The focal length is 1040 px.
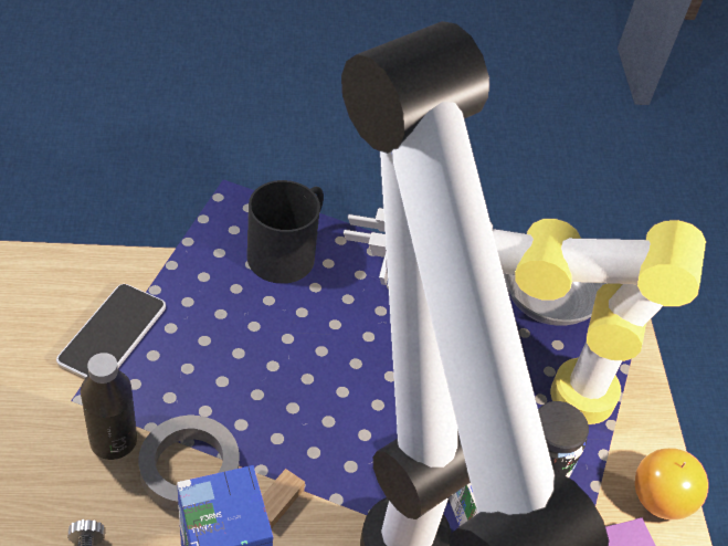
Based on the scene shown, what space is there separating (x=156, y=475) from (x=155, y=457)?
25 millimetres

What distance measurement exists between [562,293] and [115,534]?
1.829ft

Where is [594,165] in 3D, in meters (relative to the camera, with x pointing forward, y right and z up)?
(2.886, 0.644, 0.300)

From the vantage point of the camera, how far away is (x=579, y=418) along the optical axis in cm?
116.8

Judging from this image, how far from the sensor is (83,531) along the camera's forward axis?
1102mm

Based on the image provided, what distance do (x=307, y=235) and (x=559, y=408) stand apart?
392mm

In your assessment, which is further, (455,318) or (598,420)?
(598,420)

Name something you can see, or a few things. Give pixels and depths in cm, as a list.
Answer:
- phone [113, 328]: 130.5 cm
- mug [283, 247]: 133.5 cm
- bottle [108, 408]: 111.9 cm

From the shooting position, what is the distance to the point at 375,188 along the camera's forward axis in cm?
273.4

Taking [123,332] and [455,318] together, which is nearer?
[455,318]

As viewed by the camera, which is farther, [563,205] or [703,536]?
[563,205]

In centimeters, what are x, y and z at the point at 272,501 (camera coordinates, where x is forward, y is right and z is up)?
(116.4, -10.2, -25.4)

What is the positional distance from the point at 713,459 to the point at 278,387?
1370 mm

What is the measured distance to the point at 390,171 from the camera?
31.47 inches

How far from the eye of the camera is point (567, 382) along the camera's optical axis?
4.235 ft

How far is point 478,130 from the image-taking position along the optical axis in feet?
9.60

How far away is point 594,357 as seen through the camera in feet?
4.02

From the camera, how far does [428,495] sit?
38.69 inches
